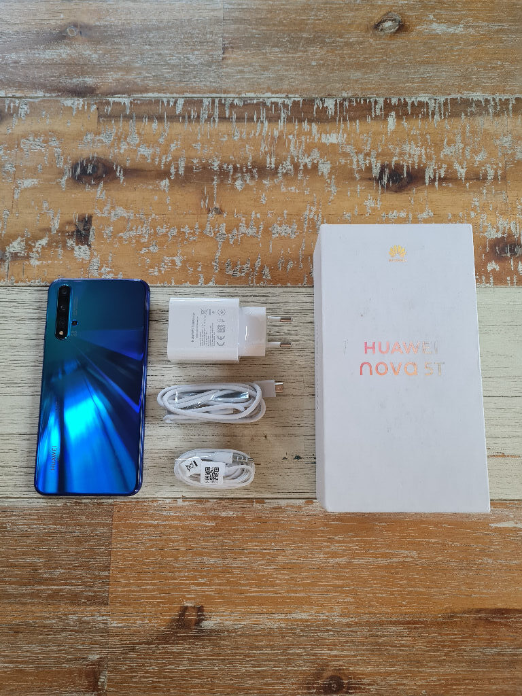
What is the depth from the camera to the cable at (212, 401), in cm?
36.4
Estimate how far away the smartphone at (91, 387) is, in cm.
37.1
